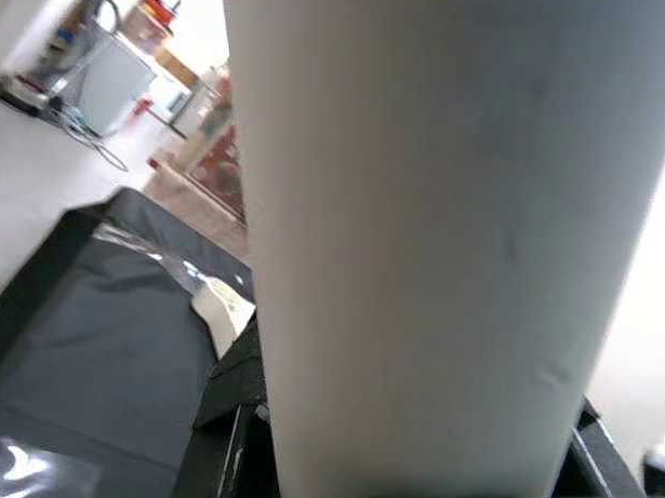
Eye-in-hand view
which farther the point at (585, 58) vs the point at (208, 291): the point at (208, 291)
Euclidean the leg at (421, 236)–the point at (97, 429): 0.333 m
Distance (the point at (208, 291), the point at (585, 58)): 0.545 m
